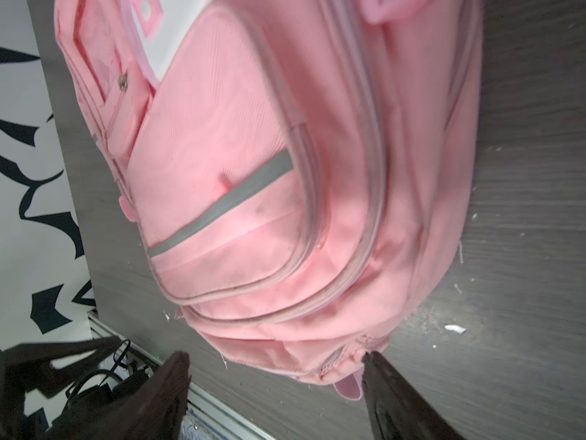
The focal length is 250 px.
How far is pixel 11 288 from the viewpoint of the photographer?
49.9 centimetres

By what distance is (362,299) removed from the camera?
13.9 centimetres

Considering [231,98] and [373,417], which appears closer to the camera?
[373,417]

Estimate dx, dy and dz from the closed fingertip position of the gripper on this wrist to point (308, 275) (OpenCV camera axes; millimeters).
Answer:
(15, -21, 50)

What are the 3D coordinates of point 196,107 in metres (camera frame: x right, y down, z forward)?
(-0.059, -0.064, 0.148)

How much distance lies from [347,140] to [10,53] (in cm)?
75.5

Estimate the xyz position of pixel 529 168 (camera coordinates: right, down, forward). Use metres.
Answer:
(0.140, -0.029, 0.155)

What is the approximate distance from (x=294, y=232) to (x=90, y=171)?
54.5 centimetres

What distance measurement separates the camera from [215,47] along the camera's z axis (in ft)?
0.403

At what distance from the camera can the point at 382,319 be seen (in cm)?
14.8

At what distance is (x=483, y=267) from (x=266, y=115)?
173 mm

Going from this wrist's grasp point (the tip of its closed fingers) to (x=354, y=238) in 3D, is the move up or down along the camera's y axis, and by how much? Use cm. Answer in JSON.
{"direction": "up", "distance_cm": 4.2}

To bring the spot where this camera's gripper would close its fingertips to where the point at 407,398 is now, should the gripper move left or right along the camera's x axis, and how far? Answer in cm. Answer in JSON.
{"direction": "right", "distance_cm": 3.8}

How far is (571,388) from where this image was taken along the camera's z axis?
166mm

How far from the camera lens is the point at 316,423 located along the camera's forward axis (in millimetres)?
291

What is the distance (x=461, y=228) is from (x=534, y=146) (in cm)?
5.7

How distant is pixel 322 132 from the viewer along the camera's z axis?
11.6 cm

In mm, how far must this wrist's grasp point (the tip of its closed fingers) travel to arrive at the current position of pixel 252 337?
131

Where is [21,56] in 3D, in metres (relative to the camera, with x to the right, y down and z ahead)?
(-0.565, -0.320, 0.482)

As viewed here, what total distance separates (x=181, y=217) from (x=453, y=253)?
199 millimetres

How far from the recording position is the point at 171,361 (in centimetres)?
8.0

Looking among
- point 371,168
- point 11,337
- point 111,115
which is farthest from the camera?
point 11,337

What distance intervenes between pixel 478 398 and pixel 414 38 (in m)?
0.236

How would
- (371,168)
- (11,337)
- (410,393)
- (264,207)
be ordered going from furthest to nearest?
(11,337)
(264,207)
(371,168)
(410,393)

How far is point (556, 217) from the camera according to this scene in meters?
0.153

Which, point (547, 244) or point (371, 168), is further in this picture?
point (547, 244)

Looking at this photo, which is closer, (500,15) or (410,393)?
(410,393)
